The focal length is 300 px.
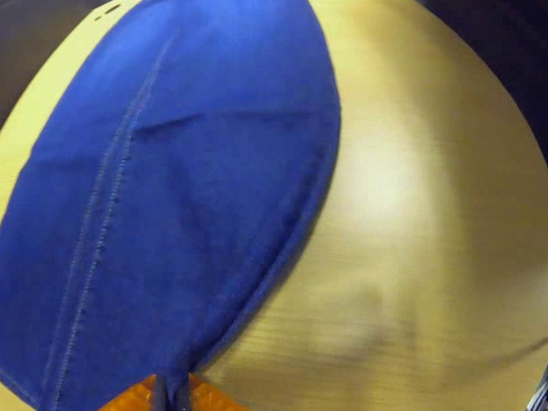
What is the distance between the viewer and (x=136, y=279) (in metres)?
0.185

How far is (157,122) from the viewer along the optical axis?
24.5cm

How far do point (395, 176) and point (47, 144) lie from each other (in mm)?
376

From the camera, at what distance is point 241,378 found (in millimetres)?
147

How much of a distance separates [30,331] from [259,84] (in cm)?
32.6

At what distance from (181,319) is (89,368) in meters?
0.093

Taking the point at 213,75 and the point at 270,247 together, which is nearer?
the point at 270,247

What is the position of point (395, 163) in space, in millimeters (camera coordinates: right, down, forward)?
(82, -33, 186)

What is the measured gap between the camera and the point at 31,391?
0.148 m

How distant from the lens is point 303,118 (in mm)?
213

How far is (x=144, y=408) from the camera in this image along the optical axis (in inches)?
3.33

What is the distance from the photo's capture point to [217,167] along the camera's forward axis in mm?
209

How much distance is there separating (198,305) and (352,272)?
0.311ft

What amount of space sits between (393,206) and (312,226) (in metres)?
0.054

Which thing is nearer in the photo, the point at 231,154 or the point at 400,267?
the point at 400,267

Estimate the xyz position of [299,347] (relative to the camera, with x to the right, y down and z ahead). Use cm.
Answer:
(2.0, 8.7, 15.1)

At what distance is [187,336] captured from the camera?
158mm

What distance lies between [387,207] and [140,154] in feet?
0.650

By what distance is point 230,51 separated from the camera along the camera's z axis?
26.9 cm

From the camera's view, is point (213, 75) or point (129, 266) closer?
point (129, 266)

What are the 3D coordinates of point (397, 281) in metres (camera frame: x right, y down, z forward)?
(0.073, 0.044, 0.156)
